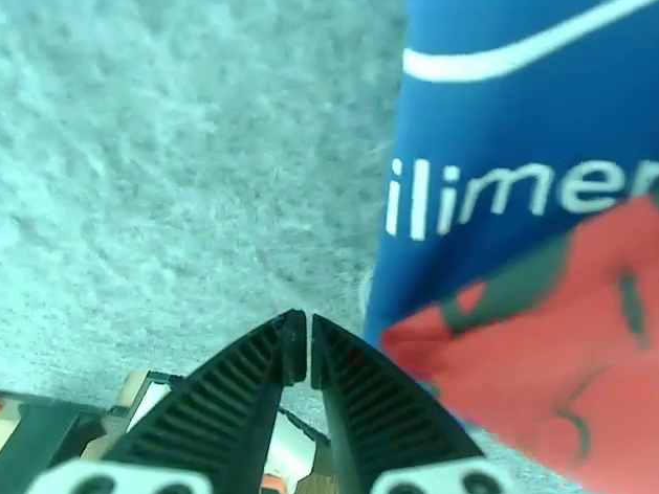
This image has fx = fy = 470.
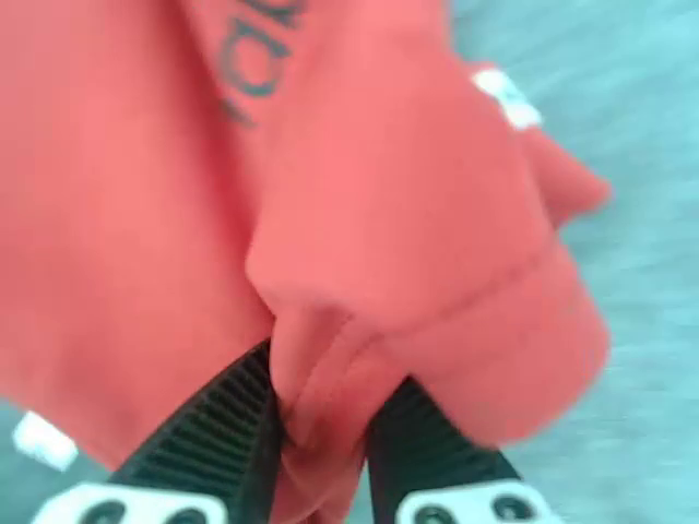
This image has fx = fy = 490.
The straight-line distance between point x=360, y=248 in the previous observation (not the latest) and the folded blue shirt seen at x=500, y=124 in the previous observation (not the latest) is 78 millimetres.
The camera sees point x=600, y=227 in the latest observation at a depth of 163 millimetres.
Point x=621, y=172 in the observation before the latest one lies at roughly 98 millimetres from the camera.
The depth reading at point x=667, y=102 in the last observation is 147 millimetres.
